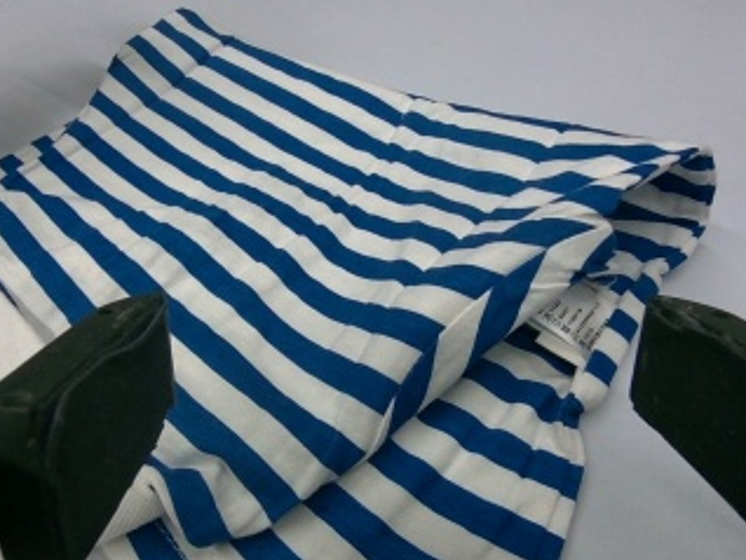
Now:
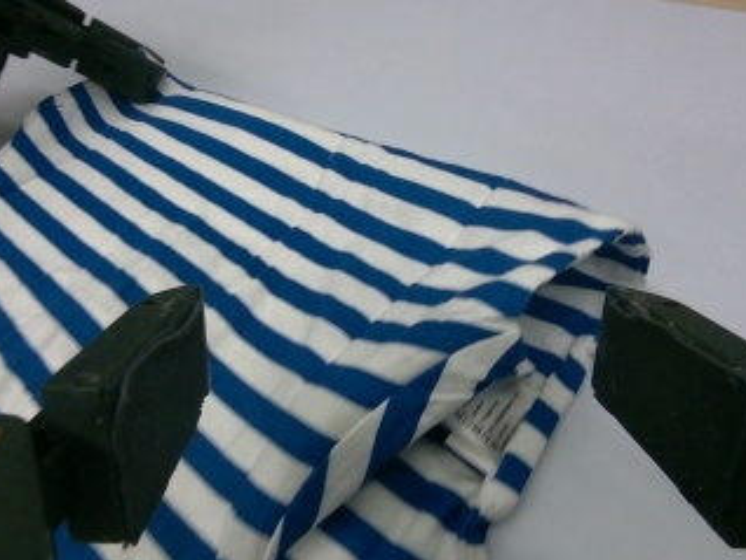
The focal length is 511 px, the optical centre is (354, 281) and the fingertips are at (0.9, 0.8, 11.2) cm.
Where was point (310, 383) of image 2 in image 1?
[409, 286]
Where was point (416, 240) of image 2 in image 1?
[491, 177]
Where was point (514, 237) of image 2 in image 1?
[589, 163]
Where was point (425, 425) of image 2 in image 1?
[525, 313]
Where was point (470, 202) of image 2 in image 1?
[541, 143]
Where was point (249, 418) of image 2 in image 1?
[350, 320]
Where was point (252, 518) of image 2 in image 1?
[365, 398]
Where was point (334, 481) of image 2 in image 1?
[441, 365]
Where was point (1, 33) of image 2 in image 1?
out of view
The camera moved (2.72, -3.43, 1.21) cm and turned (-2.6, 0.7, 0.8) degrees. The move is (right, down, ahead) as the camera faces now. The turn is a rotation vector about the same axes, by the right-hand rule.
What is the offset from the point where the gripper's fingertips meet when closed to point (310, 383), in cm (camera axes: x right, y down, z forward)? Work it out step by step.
In image 1: (409, 286)
Lens distortion: small
Corrected for the turn = (409, 286) rotated by (2.6, -0.7, -0.8) degrees = (403, 262)
Disparity in y = 262 - 383 = -121 px
Pixels from centre = 262 - 281 = -19 px
Depth = (focal length * move down - pixels from centre * move ahead) / disparity = (511 * (-3.43) - (-19) * 1.21) / (-121) = (-1752.73 - (-22.99)) / (-121) = -1729.74 / (-121) = 14.3 cm
Right of the camera = (x - centre x) * depth / focal length = (310 - 354) * 14.3 / 511 = -1.2 cm
Down from the camera = (y - centre y) * depth / focal length = (383 - 281) * 14.3 / 511 = 2.9 cm
From the fingertips = (right, down, depth) - fingertips = (-1.2, 2.9, 14.3) - (0.9, 0.8, 11.2) = (-2.1, 2.1, 3.1) cm
Would closing now pinch that exact spot? no
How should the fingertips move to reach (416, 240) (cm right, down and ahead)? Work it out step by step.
In image 1: (491, 177)
Lens distortion: small
Corrected for the turn = (491, 177) rotated by (2.6, -0.7, -0.8) degrees = (484, 151)
Disparity in y = 151 - 240 = -89 px
Pixels from centre = 151 - 281 = -130 px
Depth = (focal length * move down - pixels from centre * move ahead) / disparity = (511 * (-3.43) - (-130) * 1.21) / (-89) = (-1752.73 - (-157.3)) / (-89) = -1595.43 / (-89) = 17.9 cm
Right of the camera = (x - centre x) * depth / focal length = (416 - 354) * 17.9 / 511 = 2.2 cm
Down from the camera = (y - centre y) * depth / focal length = (240 - 281) * 17.9 / 511 = -1.4 cm
From the fingertips = (right, down, depth) - fingertips = (2.2, -1.4, 17.9) - (0.9, 0.8, 11.2) = (1.3, -2.2, 6.7) cm
Would closing now pinch that exact spot? no
